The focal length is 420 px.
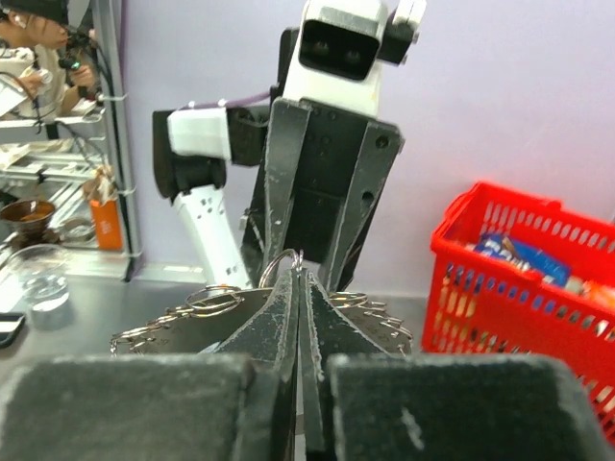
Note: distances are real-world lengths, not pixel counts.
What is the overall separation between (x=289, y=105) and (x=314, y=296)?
0.458 ft

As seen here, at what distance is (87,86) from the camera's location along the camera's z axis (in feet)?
4.896

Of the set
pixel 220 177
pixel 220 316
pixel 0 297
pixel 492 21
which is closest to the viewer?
pixel 220 316

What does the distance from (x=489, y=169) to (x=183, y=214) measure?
60.0 cm

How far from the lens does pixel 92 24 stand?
0.640 meters

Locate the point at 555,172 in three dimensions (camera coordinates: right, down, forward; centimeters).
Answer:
(50.1, -11.7, 83.2)

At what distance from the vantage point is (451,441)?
0.099 feet

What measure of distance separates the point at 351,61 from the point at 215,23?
1.712 ft

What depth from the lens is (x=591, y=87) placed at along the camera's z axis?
29.42 inches

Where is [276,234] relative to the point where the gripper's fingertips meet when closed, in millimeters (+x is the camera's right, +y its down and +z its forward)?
(-13, -16, 68)

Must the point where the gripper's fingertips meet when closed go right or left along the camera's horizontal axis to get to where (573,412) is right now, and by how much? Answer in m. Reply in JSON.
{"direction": "right", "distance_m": 0.023}

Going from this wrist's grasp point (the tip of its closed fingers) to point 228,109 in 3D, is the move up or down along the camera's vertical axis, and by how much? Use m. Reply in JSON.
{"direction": "up", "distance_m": 0.133}

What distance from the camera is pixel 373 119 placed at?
0.790 feet

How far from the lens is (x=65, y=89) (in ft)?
4.764

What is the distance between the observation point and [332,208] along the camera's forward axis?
257 mm

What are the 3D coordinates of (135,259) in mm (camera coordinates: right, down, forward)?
(-355, 60, 848)

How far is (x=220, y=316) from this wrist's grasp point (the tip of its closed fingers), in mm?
37

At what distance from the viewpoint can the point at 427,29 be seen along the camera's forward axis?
2.272 ft

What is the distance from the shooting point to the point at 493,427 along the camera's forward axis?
0.101 feet

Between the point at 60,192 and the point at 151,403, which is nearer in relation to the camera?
the point at 151,403

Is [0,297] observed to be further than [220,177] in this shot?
Yes

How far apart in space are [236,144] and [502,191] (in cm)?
61.9

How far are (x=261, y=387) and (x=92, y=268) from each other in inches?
36.05

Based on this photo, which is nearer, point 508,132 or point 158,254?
point 508,132

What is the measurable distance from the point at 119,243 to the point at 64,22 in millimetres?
500

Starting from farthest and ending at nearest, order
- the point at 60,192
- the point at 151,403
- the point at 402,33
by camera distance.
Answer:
the point at 60,192 → the point at 402,33 → the point at 151,403

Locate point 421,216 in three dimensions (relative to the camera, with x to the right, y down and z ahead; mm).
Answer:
(240, -29, 874)
